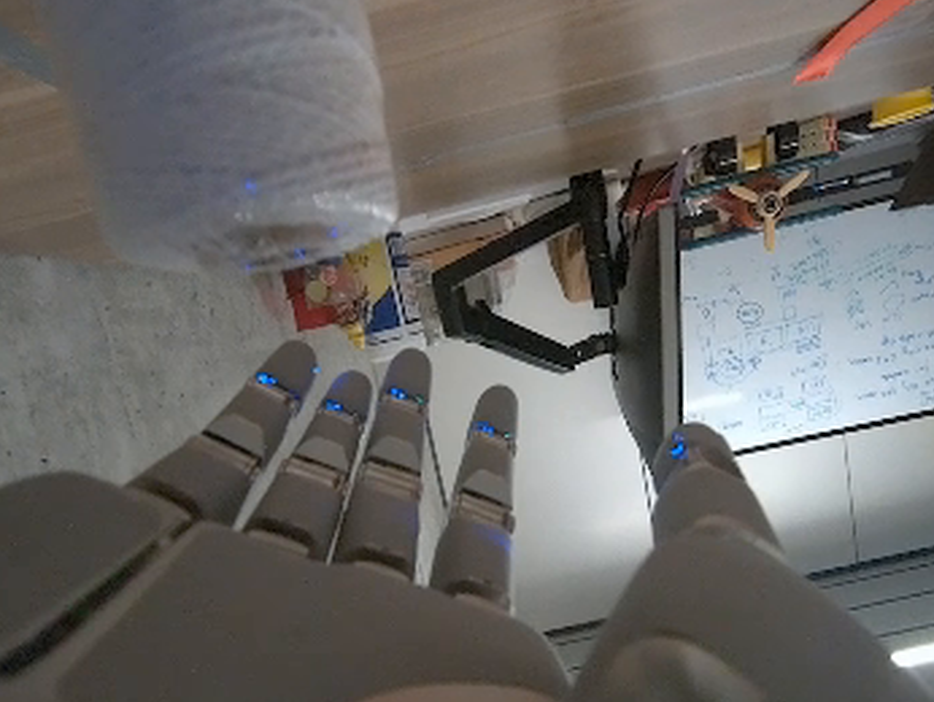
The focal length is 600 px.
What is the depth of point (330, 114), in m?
0.090
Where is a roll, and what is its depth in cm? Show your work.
Location: (214, 66)
Edge pixels: (72, 105), (377, 65)
Size in pixels = √((377 - 72)² + (105 - 65)²) = 308 px
Real size ≈ 4.6 cm
Distance = focal length · real size / size in pixels = 600 · 4.6 / 308 = 9.0 cm
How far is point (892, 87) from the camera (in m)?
0.659
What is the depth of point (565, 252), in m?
1.917
